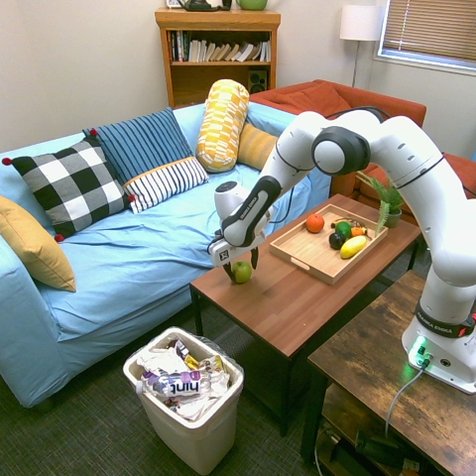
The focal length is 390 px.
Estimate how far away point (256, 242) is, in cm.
130.1
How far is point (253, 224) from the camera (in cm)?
103.6
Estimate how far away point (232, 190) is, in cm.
112.9
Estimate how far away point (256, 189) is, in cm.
98.2
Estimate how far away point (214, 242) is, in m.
1.21
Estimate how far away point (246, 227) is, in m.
1.05
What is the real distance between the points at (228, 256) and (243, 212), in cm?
26.7
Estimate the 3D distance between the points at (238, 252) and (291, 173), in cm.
40.9
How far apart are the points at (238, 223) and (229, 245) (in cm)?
20.3
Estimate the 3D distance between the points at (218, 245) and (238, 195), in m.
0.18
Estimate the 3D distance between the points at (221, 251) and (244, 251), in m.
0.09
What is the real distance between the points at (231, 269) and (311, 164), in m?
0.51
